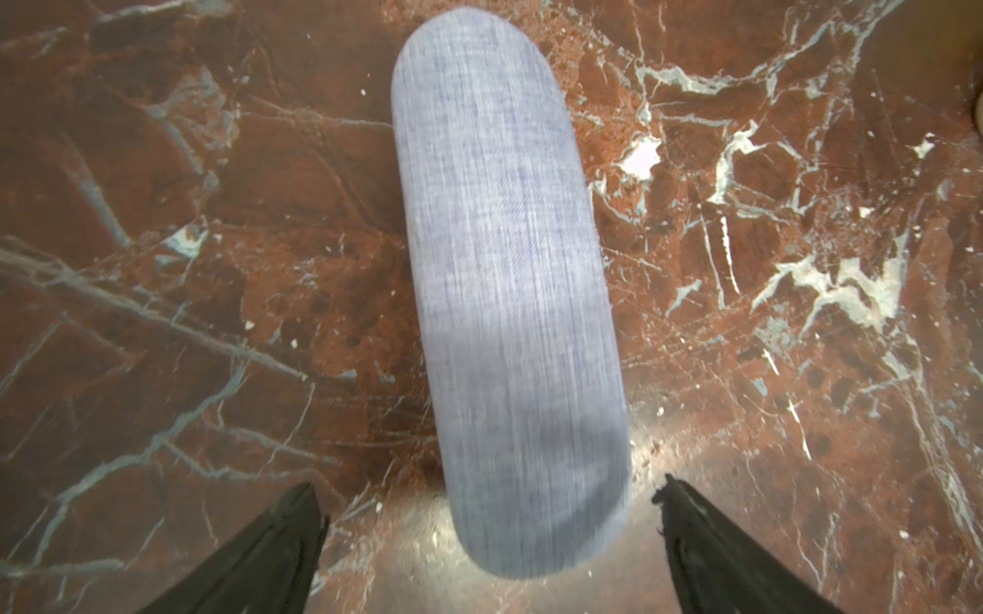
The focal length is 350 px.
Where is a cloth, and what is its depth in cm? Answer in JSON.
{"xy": [516, 327], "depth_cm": 9.6}
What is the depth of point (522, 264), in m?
0.098
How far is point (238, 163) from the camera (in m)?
0.120
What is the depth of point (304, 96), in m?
0.124
